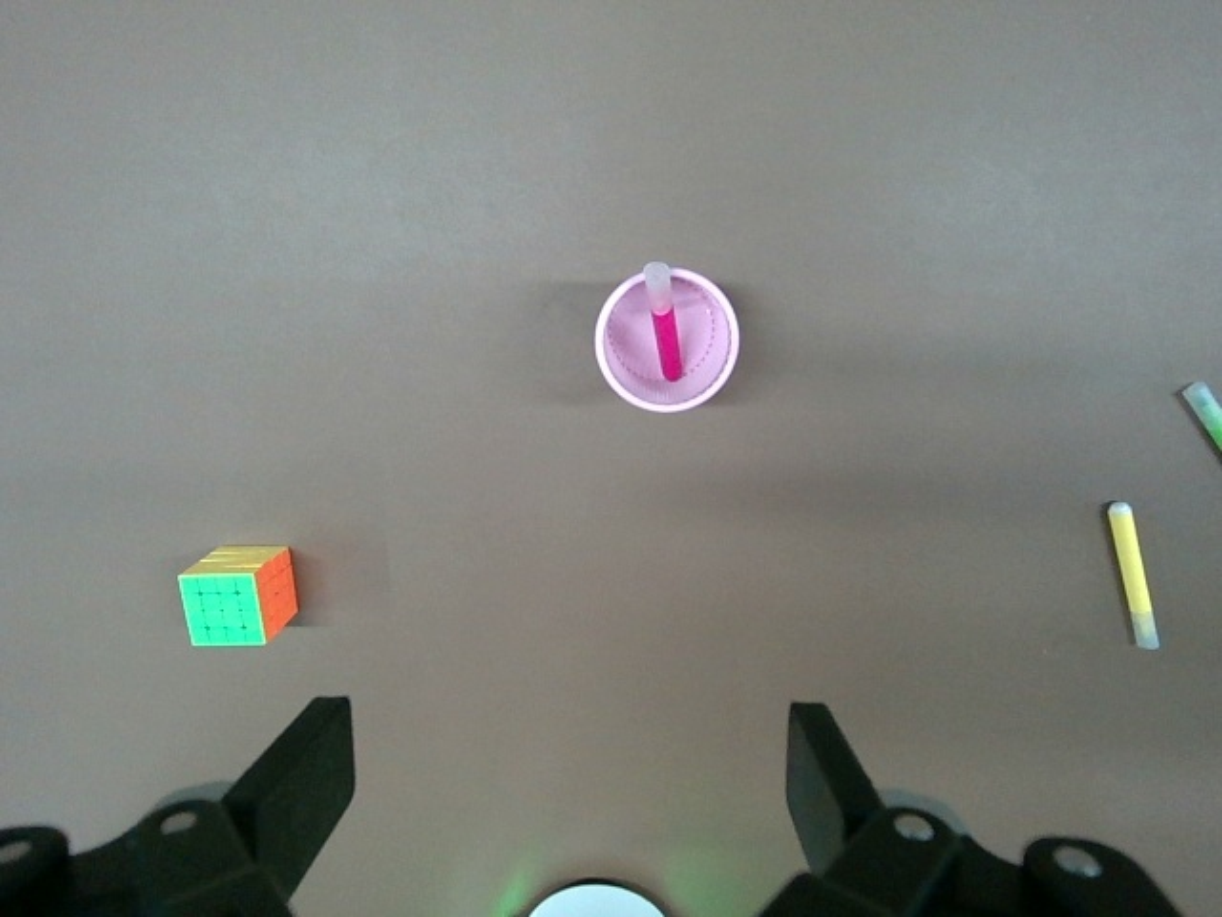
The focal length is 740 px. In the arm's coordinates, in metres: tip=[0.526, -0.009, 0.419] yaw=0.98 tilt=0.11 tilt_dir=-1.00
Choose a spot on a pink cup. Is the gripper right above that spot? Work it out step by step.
Pink cup: at (625, 344)
Going straight down, the gripper lands at: (627, 445)
Error right in the image ≈ 0.000 m
Error up in the image ≈ 0.077 m
Image right, in the arm's axes = (cos(yaw), sin(yaw)) = (cos(0.98), sin(0.98)) = (0.557, 0.830)
Image up, in the arm's axes = (-sin(yaw), cos(yaw)) = (-0.830, 0.557)
Move = error right · image right + error up · image up = 0.000 · (0.557, 0.830) + 0.077 · (-0.830, 0.557) = (-0.064, 0.043) m
New position = tip + move = (0.526, -0.009) + (-0.064, 0.043) = (0.462, 0.034) m
Distance to move = √((-0.064)² + 0.043²) = 0.077 m
Lined up (within 0.02 m)? 0.077 ≥ 0.02, so no
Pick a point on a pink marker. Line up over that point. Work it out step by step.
Pink marker: at (655, 272)
Going straight down, the gripper lands at: (627, 445)
Error right in the image ≈ 0.023 m
Error up in the image ≈ 0.122 m
Image right, in the arm's axes = (cos(yaw), sin(yaw)) = (cos(0.98), sin(0.98)) = (0.557, 0.830)
Image up, in the arm's axes = (-sin(yaw), cos(yaw)) = (-0.830, 0.557)
Move = error right · image right + error up · image up = 0.023 · (0.557, 0.830) + 0.122 · (-0.830, 0.557) = (-0.088, 0.087) m
New position = tip + move = (0.526, -0.009) + (-0.088, 0.087) = (0.438, 0.078) m
Distance to move = √((-0.088)² + 0.087²) = 0.124 m
Lined up before the move (within 0.02 m)? 0.124 ≥ 0.02, so no
